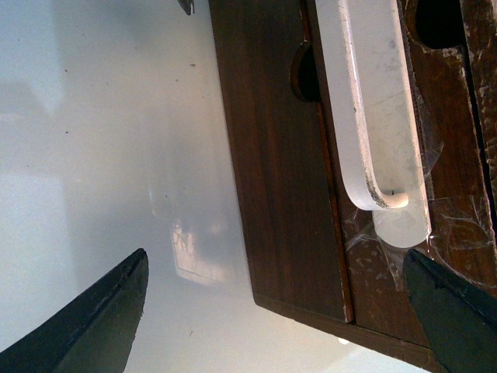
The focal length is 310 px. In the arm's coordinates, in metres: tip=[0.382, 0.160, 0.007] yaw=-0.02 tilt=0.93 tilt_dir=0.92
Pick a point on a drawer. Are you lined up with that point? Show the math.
Drawer: at (451, 132)
Going straight down, the gripper lands at: (115, 249)
Offset right in the image ≈ 0.079 m
Offset up in the image ≈ 0.056 m
Image right, in the arm's axes = (cos(yaw), sin(yaw)) = (cos(-0.02), sin(-0.02)) = (1.000, -0.020)
Image up, in the arm's axes = (-sin(yaw), cos(yaw)) = (0.020, 1.000)
Move = offset right × image right + offset up × image up = 0.079 × (1.000, -0.020) + 0.056 × (0.020, 1.000) = (0.080, 0.054) m
Goal = tip + move = (0.382, 0.160) + (0.080, 0.054) = (0.462, 0.214) m
Distance to move = √(0.080² + 0.054²) = 0.097 m
Lined up (within 0.02 m)? 0.097 ≥ 0.02, so no
